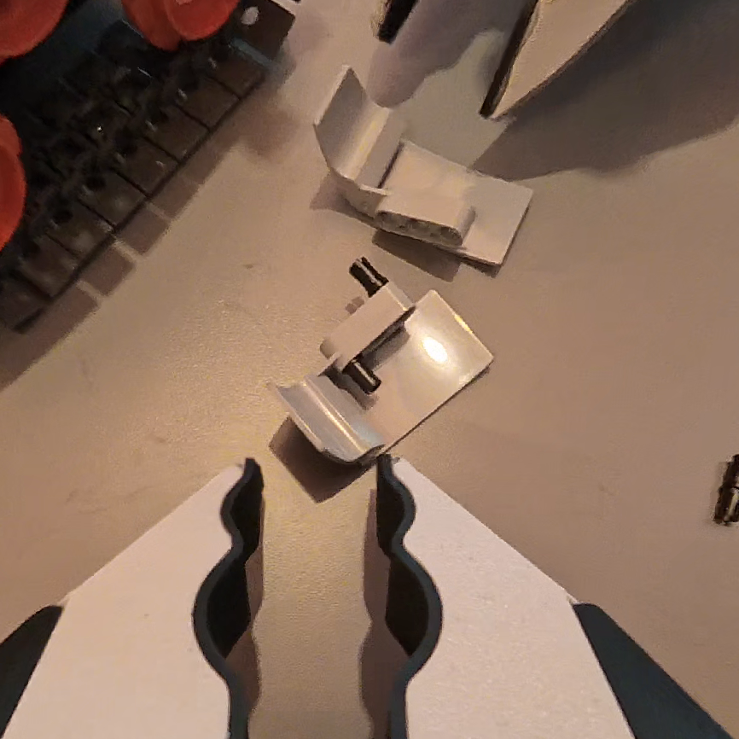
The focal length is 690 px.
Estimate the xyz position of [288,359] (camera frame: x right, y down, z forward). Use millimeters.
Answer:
(-21, -1, 174)

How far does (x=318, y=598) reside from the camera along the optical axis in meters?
0.151

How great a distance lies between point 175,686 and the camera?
73mm

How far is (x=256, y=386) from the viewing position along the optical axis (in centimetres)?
17.1

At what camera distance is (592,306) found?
189 mm

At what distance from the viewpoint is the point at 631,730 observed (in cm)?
7.1

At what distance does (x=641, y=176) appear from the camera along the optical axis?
20.6cm

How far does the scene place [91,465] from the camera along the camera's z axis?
0.518ft

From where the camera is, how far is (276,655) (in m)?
0.144

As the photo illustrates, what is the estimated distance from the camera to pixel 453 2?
222mm
